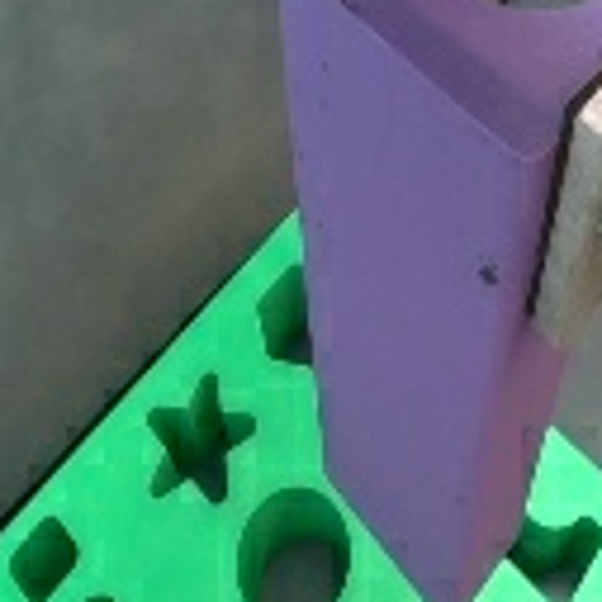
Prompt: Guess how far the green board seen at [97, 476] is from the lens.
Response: The depth is 37.0 centimeters.

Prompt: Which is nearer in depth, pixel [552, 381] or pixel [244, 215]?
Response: I'd say pixel [552, 381].

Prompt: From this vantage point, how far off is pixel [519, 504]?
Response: About 20.7 centimeters.

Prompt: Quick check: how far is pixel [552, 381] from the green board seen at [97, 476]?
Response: About 25.8 centimeters, straight-line.

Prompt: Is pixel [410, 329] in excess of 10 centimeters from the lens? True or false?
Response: true

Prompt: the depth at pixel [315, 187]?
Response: Somewhere near 16.3 centimeters.

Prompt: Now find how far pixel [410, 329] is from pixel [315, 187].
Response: About 3.1 centimeters apart.

